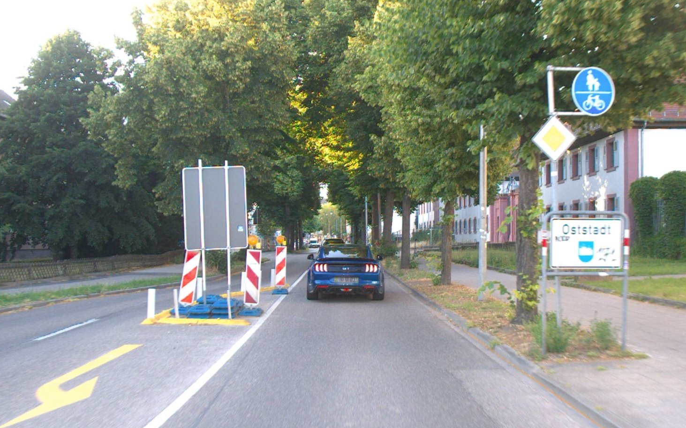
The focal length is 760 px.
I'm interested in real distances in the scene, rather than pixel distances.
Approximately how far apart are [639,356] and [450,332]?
3.77 m

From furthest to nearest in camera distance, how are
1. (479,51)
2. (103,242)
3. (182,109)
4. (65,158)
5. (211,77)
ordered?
(103,242), (65,158), (211,77), (182,109), (479,51)

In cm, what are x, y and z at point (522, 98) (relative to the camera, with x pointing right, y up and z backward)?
(254, 157, -1070)

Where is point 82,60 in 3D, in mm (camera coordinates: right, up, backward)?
(-14822, 8368, -43986)

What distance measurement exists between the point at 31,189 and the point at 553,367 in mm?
37125

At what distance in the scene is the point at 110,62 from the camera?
29895 millimetres

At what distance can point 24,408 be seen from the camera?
6875 mm

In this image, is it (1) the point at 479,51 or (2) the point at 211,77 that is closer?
(1) the point at 479,51

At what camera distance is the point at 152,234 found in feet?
147

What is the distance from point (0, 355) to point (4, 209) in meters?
33.1

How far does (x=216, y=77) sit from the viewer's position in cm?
3059

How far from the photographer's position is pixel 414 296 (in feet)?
64.7

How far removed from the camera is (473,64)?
10880 mm

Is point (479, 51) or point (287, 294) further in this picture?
point (287, 294)

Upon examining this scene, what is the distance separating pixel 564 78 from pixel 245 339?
6.00 m

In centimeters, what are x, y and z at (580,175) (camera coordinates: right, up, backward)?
(1500, 233, -4734)

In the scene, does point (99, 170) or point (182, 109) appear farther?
point (99, 170)

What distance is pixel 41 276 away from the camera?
25.2 m

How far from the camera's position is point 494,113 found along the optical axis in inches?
448

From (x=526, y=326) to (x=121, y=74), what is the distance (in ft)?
77.8

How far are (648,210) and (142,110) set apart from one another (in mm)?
24367

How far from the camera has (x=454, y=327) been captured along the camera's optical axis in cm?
1300

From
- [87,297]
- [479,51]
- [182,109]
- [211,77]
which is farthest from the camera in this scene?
[211,77]
